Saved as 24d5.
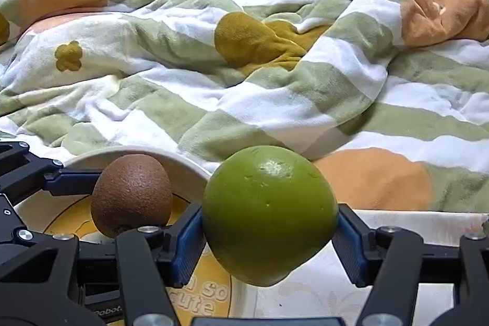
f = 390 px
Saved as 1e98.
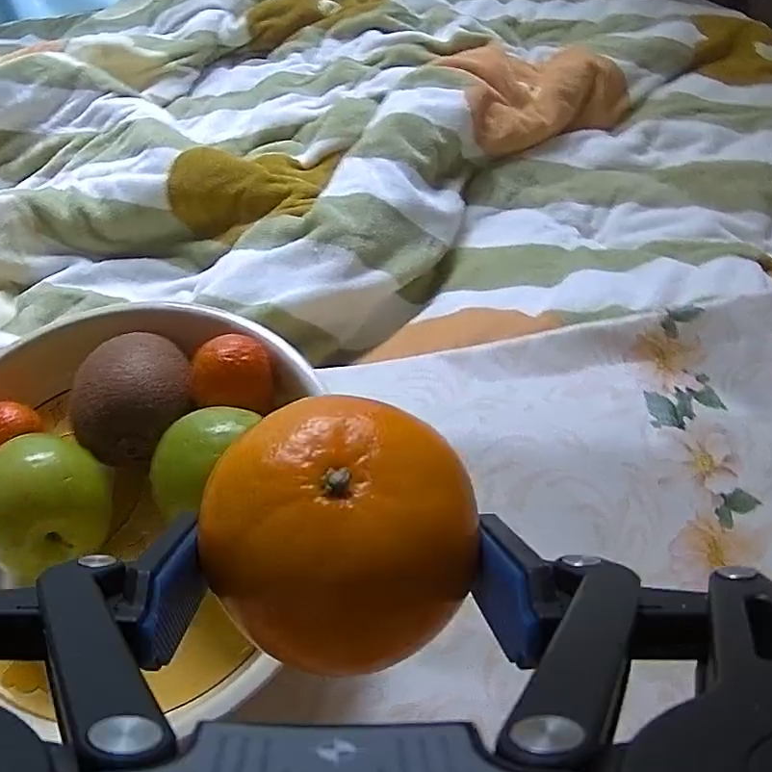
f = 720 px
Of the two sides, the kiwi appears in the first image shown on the left.
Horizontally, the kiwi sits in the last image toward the left.
